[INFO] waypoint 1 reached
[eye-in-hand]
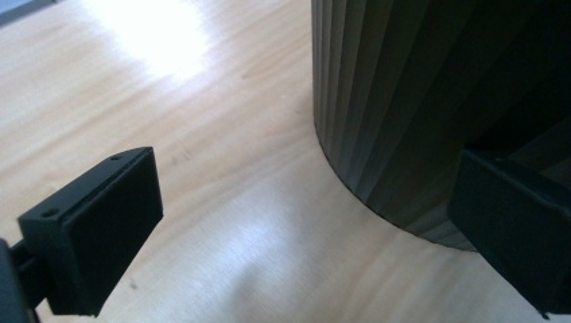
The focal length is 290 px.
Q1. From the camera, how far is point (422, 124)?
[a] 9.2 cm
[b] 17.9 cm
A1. [a]

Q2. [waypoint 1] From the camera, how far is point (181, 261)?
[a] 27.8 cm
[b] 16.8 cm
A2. [b]

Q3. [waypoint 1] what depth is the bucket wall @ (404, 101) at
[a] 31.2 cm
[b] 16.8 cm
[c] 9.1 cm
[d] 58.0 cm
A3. [c]

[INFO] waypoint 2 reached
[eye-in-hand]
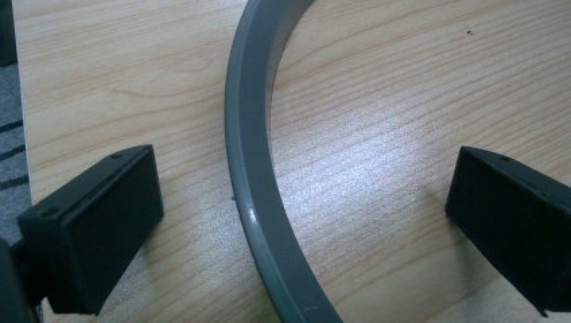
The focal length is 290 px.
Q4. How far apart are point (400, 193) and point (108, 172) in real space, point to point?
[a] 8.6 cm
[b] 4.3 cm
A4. [a]

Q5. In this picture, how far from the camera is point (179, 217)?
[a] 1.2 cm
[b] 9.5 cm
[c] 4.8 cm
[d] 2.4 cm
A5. [b]

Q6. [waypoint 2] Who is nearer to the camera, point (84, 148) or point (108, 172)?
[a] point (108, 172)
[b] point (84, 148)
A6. [a]

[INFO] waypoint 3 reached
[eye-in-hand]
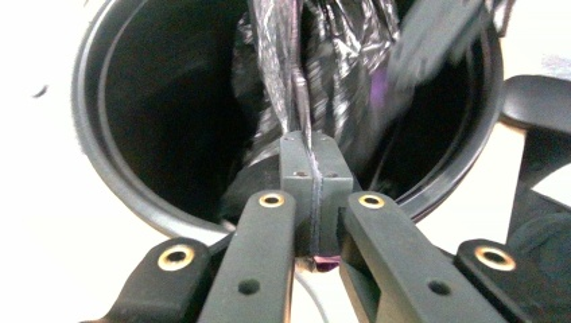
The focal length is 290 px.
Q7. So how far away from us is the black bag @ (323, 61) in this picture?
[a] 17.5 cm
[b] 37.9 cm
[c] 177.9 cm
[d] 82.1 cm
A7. [a]

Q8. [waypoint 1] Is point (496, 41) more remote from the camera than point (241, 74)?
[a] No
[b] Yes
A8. [a]

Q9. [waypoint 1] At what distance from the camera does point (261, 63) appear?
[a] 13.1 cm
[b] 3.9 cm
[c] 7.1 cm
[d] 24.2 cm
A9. [d]

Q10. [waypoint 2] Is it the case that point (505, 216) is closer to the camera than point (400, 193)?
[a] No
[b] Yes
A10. [b]

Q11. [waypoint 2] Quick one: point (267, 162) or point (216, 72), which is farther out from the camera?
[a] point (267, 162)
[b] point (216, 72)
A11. [b]

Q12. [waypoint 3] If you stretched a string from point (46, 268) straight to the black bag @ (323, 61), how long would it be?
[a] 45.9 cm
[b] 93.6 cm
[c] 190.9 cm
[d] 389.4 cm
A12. [a]

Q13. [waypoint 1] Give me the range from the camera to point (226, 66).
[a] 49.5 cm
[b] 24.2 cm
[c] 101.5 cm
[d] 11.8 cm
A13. [b]

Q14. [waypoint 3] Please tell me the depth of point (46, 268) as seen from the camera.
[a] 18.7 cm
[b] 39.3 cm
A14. [b]

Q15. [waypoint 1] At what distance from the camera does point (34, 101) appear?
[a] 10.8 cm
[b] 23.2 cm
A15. [b]

